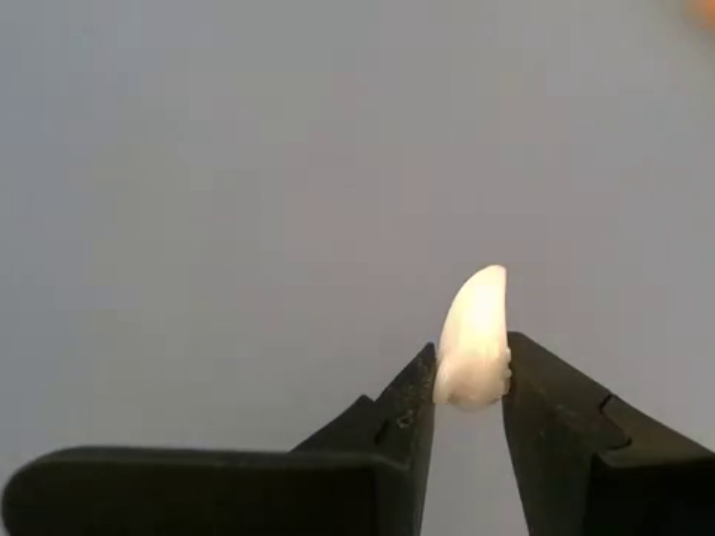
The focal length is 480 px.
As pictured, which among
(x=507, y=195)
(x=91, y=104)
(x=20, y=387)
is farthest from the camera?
(x=507, y=195)

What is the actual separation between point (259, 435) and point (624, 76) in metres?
0.221

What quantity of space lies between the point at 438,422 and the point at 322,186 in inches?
3.41

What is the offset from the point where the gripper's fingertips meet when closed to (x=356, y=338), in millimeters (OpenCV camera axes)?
(-22, 2, 46)

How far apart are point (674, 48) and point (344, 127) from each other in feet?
0.607

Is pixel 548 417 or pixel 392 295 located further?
pixel 392 295

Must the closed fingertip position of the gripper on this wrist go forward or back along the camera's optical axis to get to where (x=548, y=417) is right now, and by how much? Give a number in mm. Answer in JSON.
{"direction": "back", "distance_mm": 40}

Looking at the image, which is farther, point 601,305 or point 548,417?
point 601,305

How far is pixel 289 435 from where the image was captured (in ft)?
0.462

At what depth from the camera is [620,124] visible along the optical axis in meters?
0.206

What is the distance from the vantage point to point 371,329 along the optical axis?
15.5 centimetres

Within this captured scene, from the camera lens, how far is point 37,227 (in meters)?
0.146

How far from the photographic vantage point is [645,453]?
2.10 inches

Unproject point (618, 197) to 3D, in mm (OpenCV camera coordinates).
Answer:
(110, -30, 193)

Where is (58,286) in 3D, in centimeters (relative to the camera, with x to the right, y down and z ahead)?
(-8.2, 0.5, 14.2)

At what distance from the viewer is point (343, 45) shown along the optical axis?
0.615 feet

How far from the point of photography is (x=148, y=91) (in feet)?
0.542

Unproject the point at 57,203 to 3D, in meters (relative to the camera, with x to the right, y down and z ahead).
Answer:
(-0.086, -0.019, 0.149)

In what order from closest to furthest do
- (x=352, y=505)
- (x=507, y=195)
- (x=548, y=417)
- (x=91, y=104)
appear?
(x=352, y=505) → (x=548, y=417) → (x=91, y=104) → (x=507, y=195)

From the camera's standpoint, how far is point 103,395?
13.6 cm

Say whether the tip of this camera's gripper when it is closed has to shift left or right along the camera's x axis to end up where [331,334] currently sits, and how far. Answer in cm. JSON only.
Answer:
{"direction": "left", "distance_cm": 2.9}

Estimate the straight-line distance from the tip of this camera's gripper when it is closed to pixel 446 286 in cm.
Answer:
6.0

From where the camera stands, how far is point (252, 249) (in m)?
0.156

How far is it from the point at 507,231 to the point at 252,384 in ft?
0.341

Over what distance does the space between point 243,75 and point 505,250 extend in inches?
4.43

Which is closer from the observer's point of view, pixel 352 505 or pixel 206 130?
pixel 352 505
